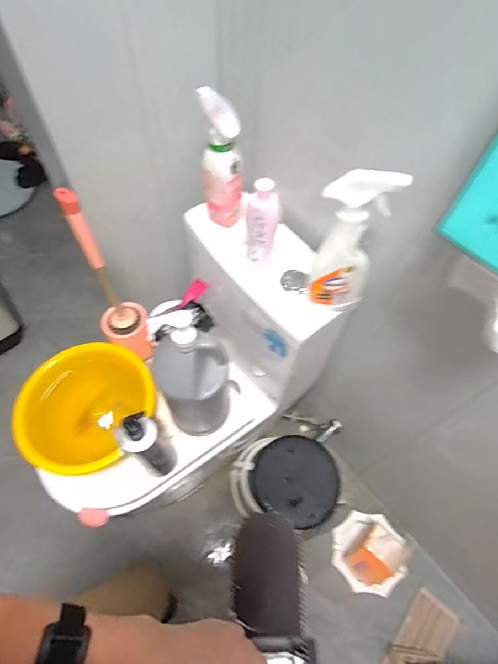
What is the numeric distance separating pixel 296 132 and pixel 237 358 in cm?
54.0

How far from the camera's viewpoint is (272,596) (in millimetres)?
430

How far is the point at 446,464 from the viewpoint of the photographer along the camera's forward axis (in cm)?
110.9

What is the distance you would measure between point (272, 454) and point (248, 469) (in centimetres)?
8.8

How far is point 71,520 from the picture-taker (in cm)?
106.2

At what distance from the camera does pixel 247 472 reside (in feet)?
3.604

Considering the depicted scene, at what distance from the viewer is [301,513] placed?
994 mm

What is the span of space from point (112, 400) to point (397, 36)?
0.905m

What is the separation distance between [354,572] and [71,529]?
772 millimetres

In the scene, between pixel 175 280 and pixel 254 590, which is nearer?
pixel 254 590

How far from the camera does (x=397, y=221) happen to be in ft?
2.090

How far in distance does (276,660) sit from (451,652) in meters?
0.917

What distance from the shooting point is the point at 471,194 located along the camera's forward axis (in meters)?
0.343

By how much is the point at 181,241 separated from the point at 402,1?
0.567m

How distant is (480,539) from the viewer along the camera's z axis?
1.016 metres

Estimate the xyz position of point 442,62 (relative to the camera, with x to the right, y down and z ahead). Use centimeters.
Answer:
(28.5, -39.7, 54.8)

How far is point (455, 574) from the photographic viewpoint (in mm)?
1068

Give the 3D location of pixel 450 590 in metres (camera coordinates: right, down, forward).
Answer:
(0.587, 0.753, 1.080)

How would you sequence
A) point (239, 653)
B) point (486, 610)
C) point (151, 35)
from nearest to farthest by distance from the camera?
1. point (239, 653)
2. point (151, 35)
3. point (486, 610)

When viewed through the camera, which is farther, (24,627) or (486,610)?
(486,610)

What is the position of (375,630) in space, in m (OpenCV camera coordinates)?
(0.349, 0.824, 1.026)

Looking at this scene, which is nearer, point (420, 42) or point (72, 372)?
point (420, 42)

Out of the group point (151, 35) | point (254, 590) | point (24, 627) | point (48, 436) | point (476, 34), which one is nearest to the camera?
point (24, 627)
